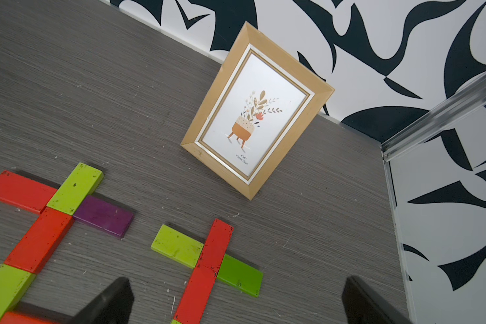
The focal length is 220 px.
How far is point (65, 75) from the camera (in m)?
0.361
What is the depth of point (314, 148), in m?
0.476
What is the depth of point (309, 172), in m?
0.437
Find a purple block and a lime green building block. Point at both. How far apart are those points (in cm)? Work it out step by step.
Purple block: at (97, 213), depth ≈ 26.4 cm
Lime green building block: at (237, 273), depth ≈ 28.7 cm
Difference across the image ≈ 18.5 cm
Depth difference = 28.7 − 26.4 = 2.3 cm
Distance = √(difference across the image² + depth difference²) = √(18.5² + 2.3²) = 18.6 cm
